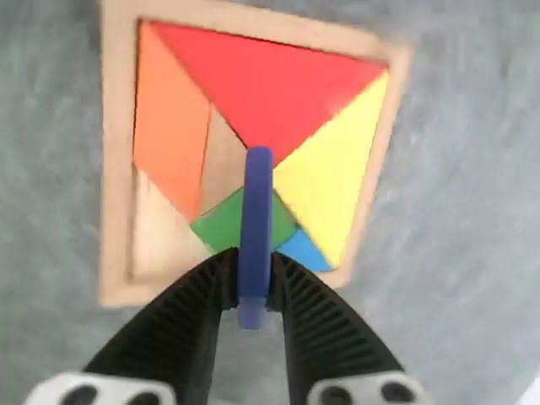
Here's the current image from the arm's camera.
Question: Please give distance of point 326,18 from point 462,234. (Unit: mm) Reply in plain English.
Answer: A string stretched from point 326,18 to point 462,234 would measure 172 mm.

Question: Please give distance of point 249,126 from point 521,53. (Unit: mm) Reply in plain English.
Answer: A string stretched from point 249,126 to point 521,53 would measure 167 mm.

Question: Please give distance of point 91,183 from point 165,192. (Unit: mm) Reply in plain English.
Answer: A string stretched from point 91,183 to point 165,192 would measure 28 mm.

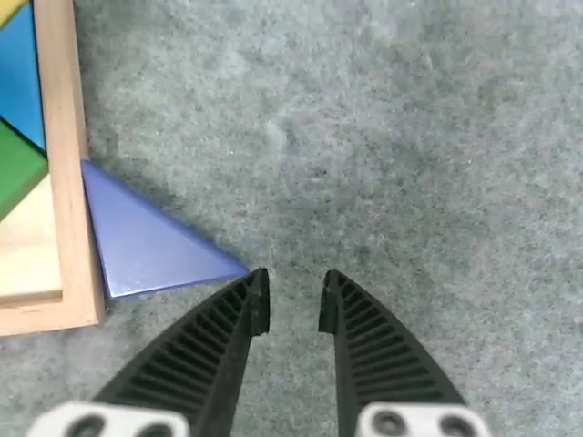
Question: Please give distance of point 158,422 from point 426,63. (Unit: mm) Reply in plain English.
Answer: A string stretched from point 158,422 to point 426,63 would measure 148 mm.

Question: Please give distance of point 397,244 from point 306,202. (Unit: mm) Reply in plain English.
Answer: A string stretched from point 397,244 to point 306,202 would measure 38 mm.

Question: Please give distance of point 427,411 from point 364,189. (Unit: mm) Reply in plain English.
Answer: A string stretched from point 427,411 to point 364,189 would measure 92 mm.

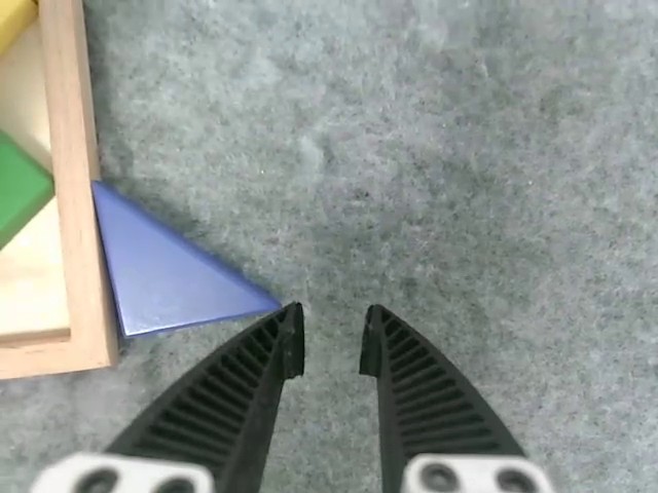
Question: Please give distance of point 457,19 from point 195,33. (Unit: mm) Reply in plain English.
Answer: A string stretched from point 457,19 to point 195,33 would measure 86 mm.

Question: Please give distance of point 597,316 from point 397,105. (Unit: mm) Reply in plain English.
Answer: A string stretched from point 597,316 to point 397,105 would measure 101 mm.

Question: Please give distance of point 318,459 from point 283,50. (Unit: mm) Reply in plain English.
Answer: A string stretched from point 318,459 to point 283,50 would measure 132 mm.

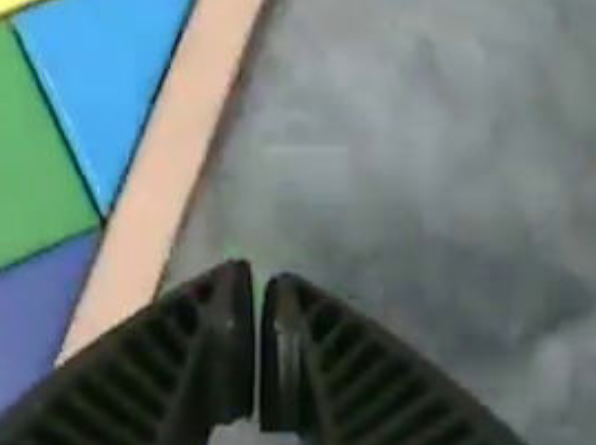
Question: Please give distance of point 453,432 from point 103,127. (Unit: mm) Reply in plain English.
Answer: A string stretched from point 453,432 to point 103,127 would measure 82 mm.

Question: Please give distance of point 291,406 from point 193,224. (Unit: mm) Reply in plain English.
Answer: A string stretched from point 291,406 to point 193,224 would measure 60 mm.

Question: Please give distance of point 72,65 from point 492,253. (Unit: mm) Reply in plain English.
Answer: A string stretched from point 72,65 to point 492,253 would measure 80 mm.

